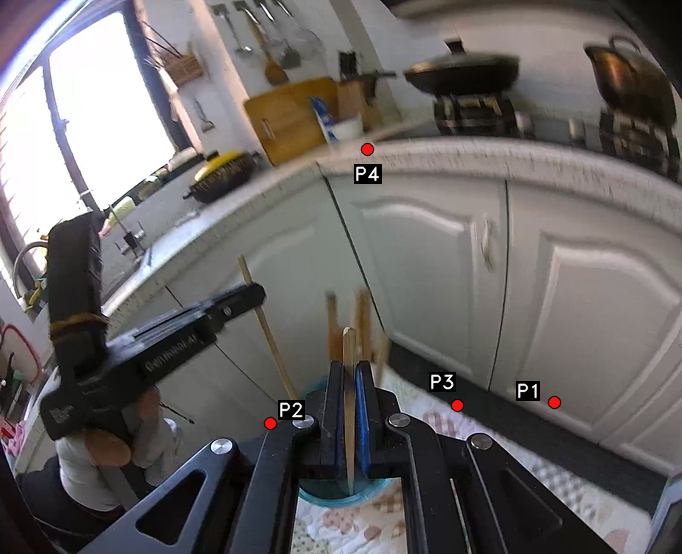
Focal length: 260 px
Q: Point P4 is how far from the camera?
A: 49.0 cm
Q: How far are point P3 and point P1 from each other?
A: 33.2 cm
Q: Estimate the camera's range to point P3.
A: 76.0 cm
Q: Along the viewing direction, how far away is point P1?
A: 50.3 cm
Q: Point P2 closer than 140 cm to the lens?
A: Yes
